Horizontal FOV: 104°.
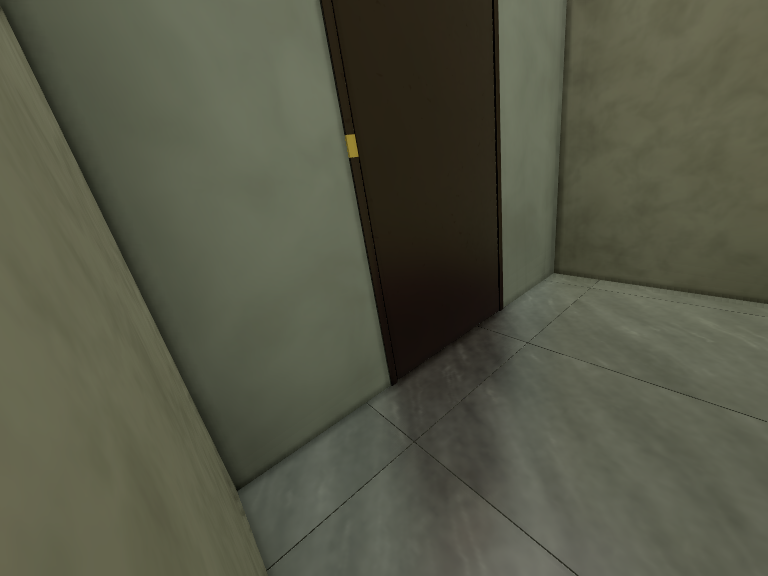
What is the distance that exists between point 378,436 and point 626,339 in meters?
1.232

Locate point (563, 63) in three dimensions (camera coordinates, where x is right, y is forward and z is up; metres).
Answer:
(1.060, 1.787, 1.325)

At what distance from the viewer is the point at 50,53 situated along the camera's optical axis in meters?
0.591

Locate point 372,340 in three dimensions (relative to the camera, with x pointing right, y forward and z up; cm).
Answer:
(-4.8, 125.8, -21.8)

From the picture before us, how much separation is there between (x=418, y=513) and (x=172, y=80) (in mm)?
1281

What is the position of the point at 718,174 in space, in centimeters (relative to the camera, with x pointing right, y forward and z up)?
(163.2, 147.6, 55.4)

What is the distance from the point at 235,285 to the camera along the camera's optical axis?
0.884 m

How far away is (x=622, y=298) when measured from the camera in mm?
1767

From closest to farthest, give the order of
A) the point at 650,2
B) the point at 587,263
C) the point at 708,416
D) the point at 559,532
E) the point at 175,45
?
the point at 175,45 < the point at 559,532 < the point at 708,416 < the point at 650,2 < the point at 587,263

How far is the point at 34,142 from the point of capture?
328 millimetres

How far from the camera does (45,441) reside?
11.7cm

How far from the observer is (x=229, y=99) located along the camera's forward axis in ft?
2.587

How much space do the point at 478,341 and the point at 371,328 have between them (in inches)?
26.05

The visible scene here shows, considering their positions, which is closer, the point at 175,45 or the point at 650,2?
the point at 175,45

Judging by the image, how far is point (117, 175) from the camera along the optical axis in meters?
0.683

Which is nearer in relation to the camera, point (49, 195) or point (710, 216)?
point (49, 195)

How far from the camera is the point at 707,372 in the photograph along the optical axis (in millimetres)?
1160

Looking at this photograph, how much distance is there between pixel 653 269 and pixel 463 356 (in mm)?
1325

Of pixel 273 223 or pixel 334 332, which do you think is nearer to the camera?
pixel 273 223

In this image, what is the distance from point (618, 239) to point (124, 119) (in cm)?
236.7

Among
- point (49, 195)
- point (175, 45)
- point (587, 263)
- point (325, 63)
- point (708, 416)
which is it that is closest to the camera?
point (49, 195)

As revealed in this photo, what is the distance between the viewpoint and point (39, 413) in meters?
0.121

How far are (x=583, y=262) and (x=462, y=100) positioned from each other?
1.434m
